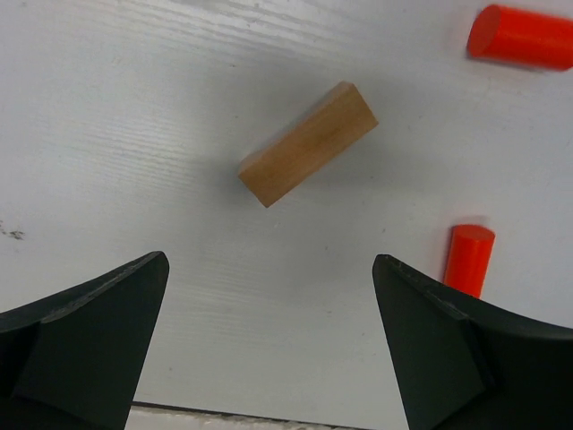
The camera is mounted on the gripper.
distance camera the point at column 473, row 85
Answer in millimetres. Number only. 196
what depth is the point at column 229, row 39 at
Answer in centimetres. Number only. 17.8
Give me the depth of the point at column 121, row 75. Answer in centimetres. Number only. 18.2
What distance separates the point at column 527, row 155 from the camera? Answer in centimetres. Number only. 21.6
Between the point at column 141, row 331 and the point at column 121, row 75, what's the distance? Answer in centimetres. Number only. 13.3
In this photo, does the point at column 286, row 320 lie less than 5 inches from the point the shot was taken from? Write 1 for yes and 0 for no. 0
